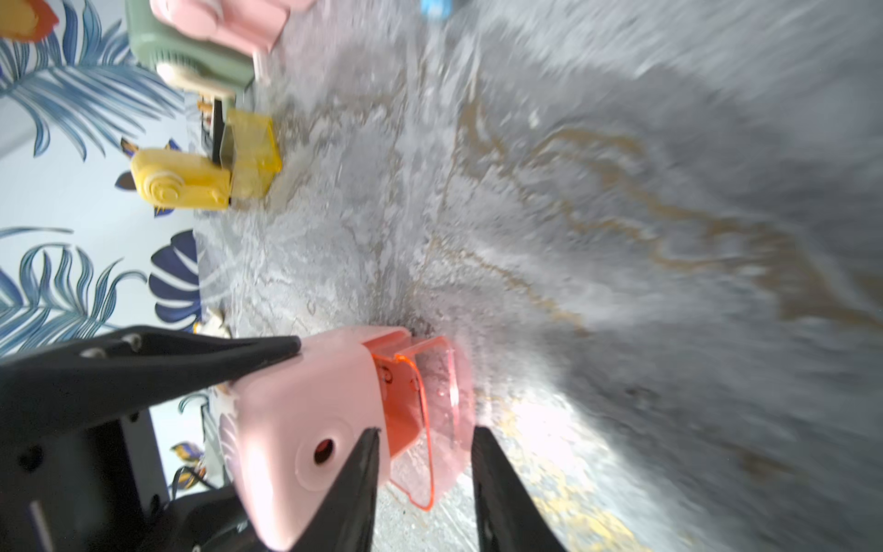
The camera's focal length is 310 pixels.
<question>How far ahead of the fingertips, along the gripper's axis, is the yellow sharpener located at (x=192, y=181) (inches)? Return JSON.</question>
<answer>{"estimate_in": 10.9}</answer>
<question>In the image from the wrist camera, what shift lines the gripper up on the yellow sharpener located at (x=192, y=181) (inches)? Return JSON. Positive means right and up.</question>
<answer>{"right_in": -10.3, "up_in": 0.7}</answer>
<question>How far ahead of the fingertips is the green sharpener located at (x=192, y=52), measured along the gripper's pointing direction (inches)? Return JSON.</question>
<answer>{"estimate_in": 9.1}</answer>
<question>Shift the hand to face the green sharpener located at (x=192, y=52): how much over and up or down (inches)? Return JSON. Use signs: + is right and up.</question>
<answer>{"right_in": -7.6, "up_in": 4.8}</answer>
